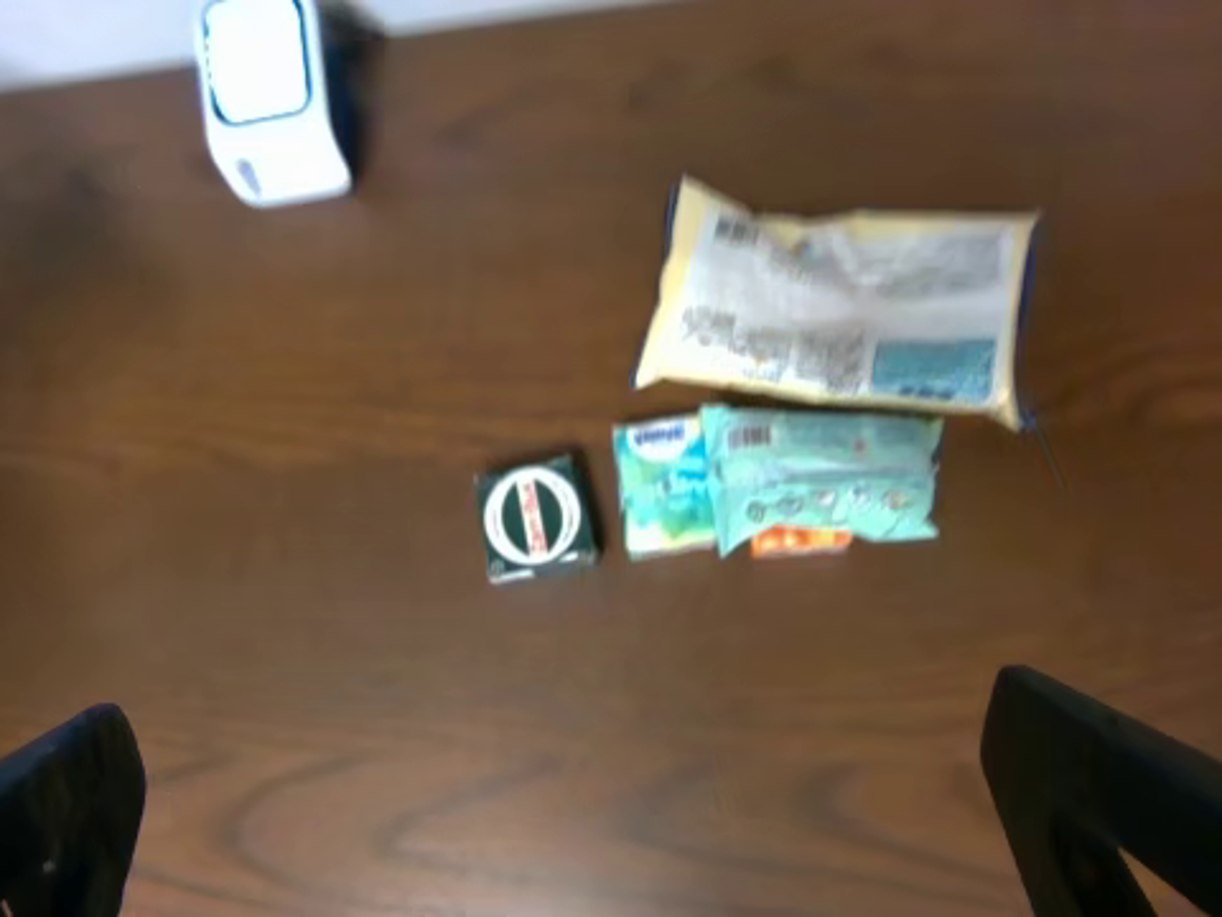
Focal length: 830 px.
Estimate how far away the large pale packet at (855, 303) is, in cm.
44.6
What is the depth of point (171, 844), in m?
0.481
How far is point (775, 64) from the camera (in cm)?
56.6
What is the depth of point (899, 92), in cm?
54.3
